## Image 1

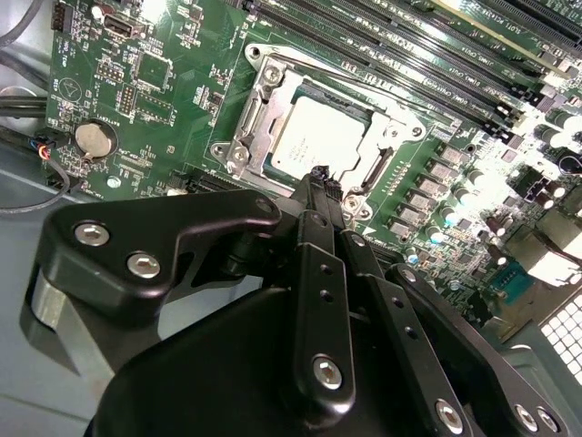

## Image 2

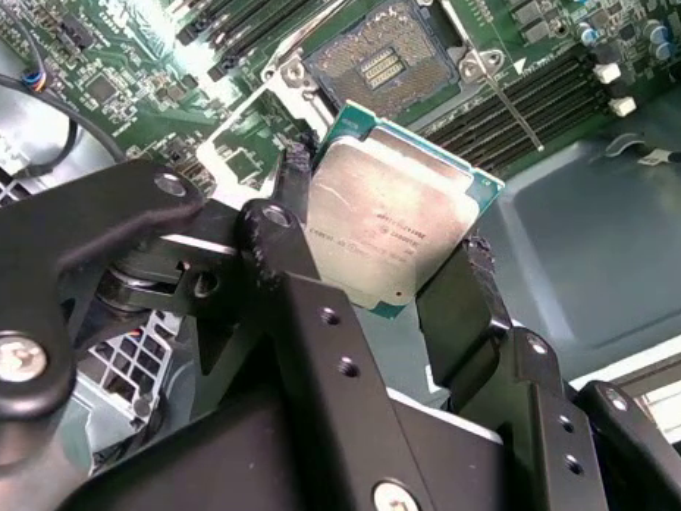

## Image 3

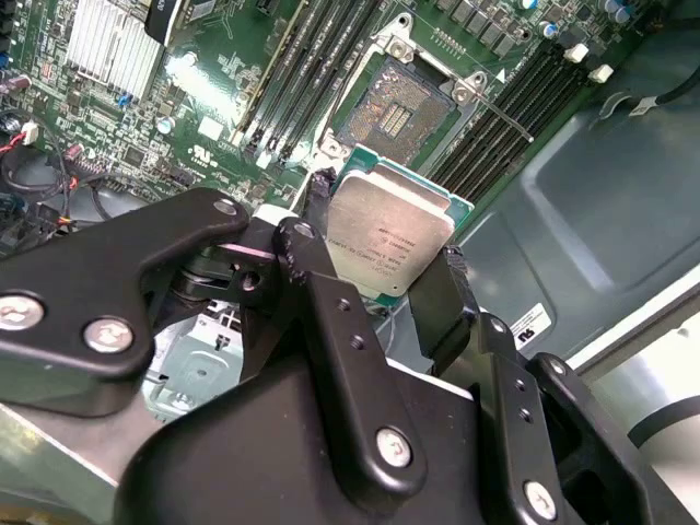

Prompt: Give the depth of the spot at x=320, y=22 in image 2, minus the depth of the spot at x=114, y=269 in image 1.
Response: 203 millimetres.

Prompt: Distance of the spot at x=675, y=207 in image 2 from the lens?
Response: 242 millimetres.

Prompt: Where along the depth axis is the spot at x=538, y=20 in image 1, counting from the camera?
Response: 159 millimetres.

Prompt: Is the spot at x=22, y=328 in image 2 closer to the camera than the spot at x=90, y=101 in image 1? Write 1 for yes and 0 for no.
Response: 1

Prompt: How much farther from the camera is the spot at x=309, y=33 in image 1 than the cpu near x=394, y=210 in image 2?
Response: 25 millimetres.

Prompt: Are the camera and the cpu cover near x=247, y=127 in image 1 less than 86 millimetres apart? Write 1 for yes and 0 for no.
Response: 0

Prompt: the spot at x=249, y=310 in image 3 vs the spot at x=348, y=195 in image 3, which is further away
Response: The spot at x=348, y=195 in image 3.

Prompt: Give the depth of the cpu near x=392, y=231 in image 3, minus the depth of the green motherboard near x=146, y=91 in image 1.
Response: -44 millimetres.

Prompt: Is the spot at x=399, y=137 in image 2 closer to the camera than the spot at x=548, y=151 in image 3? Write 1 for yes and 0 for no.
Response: 1

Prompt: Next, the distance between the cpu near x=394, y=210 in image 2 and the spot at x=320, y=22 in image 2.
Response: 160 millimetres.

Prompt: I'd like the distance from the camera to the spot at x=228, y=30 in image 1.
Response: 174 millimetres.

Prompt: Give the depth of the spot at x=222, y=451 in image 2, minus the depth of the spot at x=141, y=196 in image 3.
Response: -237 millimetres.

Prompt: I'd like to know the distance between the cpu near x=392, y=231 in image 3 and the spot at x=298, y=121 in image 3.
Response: 152 millimetres.

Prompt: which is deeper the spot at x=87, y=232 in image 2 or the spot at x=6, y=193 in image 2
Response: The spot at x=6, y=193 in image 2.

